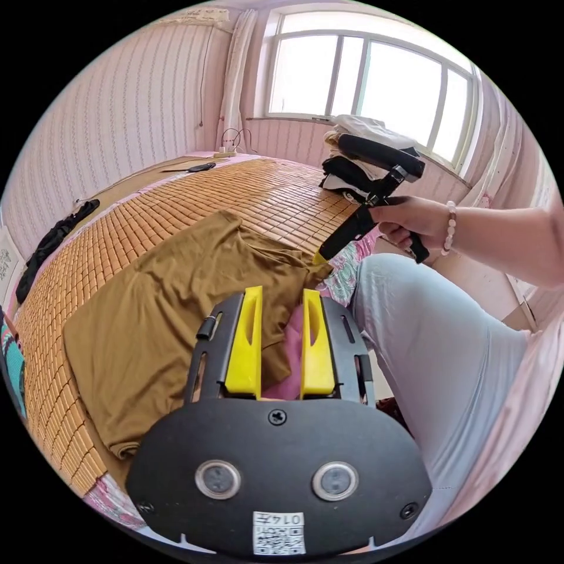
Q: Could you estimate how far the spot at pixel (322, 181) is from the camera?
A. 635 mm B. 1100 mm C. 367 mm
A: A.
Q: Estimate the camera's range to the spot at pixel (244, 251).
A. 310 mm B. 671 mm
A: A.
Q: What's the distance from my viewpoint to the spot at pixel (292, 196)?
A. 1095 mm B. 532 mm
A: B.
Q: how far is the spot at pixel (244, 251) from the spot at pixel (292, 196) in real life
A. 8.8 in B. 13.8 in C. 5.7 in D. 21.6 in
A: B.
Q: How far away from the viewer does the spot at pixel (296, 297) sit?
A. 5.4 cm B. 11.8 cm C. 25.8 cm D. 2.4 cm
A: C.
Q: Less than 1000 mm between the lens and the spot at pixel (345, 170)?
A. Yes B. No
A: A.
